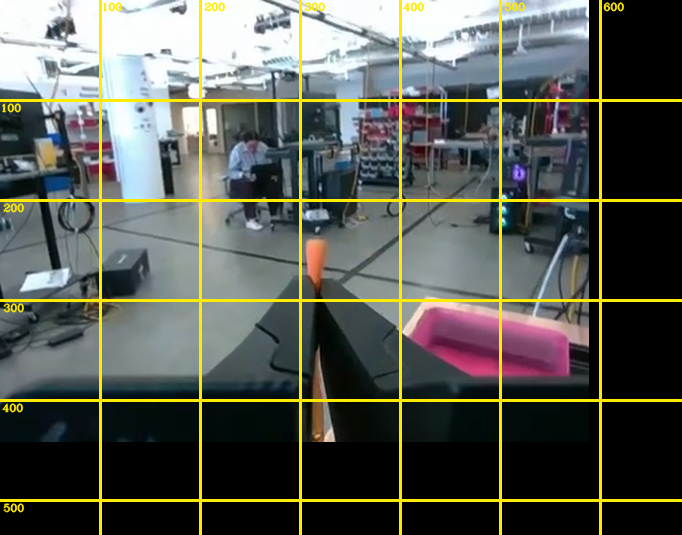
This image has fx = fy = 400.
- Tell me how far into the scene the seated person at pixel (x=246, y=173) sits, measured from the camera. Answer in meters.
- I'd estimate 4.36 m.
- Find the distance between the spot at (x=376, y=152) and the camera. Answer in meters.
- I'd estimate 5.84 m.
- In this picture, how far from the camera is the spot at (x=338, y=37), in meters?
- 5.44 m or so.
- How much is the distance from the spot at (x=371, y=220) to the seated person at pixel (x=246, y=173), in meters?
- About 1.49 m.
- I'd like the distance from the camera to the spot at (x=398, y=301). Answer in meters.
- Roughly 2.64 m from the viewpoint.
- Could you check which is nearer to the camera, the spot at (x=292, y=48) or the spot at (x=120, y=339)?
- the spot at (x=120, y=339)
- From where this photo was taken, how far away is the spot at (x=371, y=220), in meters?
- Looks like 4.49 m.
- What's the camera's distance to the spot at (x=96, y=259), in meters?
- The depth is 3.45 m.
